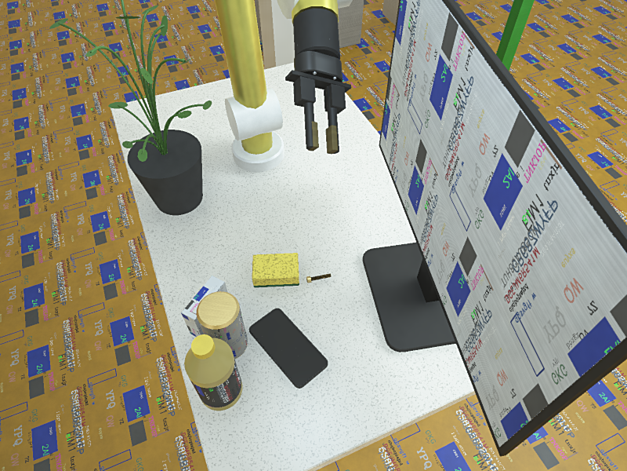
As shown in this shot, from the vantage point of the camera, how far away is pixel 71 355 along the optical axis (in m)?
1.71

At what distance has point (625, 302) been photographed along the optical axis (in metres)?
0.35

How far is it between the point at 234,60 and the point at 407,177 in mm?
403

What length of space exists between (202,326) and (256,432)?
18.5 cm

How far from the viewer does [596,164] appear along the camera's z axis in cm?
234.0

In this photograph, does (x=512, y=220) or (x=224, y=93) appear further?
(x=224, y=93)

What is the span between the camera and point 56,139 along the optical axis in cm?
246.5

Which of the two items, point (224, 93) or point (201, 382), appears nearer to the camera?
point (201, 382)

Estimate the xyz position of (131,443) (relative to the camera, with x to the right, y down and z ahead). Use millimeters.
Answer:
(-593, 677, 1520)

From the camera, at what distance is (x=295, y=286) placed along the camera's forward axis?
0.88 meters

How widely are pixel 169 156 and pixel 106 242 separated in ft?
4.24

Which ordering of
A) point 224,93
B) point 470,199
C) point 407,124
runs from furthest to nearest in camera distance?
point 224,93
point 407,124
point 470,199

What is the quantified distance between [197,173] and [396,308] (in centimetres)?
46.6

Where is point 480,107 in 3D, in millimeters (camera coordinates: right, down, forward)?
(191, -146, 534)

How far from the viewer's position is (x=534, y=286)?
1.552ft

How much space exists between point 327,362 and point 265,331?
12.1 cm

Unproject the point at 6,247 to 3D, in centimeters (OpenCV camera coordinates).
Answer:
(-132.7, 5.3, 201.9)

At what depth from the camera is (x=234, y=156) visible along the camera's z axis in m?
1.07

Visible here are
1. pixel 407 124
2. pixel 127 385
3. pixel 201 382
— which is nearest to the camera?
pixel 201 382

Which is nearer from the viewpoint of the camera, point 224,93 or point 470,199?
point 470,199

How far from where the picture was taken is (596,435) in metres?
1.53

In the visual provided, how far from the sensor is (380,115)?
101.96 inches

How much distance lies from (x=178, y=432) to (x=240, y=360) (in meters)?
0.93
